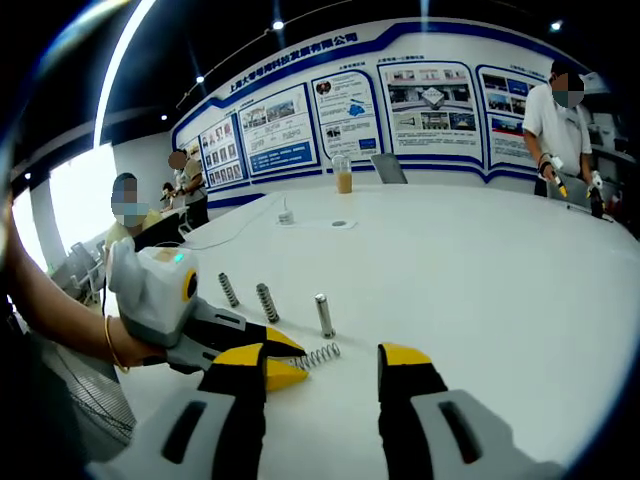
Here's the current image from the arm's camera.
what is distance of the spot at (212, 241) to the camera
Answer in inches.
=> 24.7 inches.
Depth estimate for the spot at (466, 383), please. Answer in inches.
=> Depth: 5.2 inches.
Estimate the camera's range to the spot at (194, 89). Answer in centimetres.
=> Roughly 250.2 centimetres.
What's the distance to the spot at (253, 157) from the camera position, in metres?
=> It's roughly 2.720 metres from the lens.
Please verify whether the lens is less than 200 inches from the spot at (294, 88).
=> yes
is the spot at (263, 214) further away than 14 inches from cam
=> yes
